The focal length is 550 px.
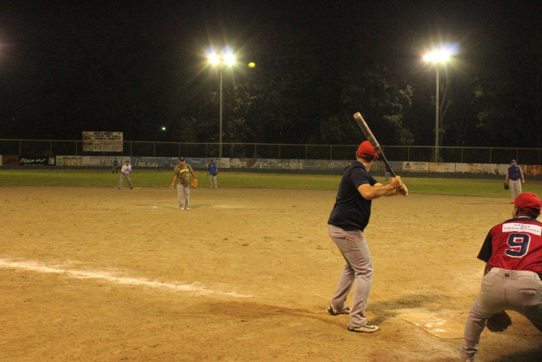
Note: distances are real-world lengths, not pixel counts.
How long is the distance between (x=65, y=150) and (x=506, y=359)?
192 ft

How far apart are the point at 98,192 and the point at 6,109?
49605mm

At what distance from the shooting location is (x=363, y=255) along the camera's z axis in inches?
242

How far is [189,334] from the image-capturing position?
5.88 m

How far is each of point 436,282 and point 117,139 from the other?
53677mm

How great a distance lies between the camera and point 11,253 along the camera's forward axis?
1058cm

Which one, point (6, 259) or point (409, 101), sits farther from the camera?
point (409, 101)

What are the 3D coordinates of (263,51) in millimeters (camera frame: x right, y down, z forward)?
(-873, -14694, 62125)

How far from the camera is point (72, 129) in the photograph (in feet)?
222

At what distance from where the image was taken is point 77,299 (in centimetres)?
724

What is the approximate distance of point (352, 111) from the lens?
192 ft

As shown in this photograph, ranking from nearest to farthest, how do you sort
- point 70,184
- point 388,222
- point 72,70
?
point 388,222
point 70,184
point 72,70

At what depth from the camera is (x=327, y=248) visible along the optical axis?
11.5 m

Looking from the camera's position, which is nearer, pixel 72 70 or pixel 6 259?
pixel 6 259

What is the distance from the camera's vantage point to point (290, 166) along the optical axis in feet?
182

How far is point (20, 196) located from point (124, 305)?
1903 centimetres

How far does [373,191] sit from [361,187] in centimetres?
16

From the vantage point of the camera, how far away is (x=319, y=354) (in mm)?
5250

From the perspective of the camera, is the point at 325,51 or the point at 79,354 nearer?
the point at 79,354

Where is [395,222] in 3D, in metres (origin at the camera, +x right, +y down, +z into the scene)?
(3.68, 1.22, 16.17)

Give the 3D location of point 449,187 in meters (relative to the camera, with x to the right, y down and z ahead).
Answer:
(11.31, 0.40, 34.69)

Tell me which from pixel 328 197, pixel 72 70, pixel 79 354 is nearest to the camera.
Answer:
pixel 79 354

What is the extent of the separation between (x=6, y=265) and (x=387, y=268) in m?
6.56
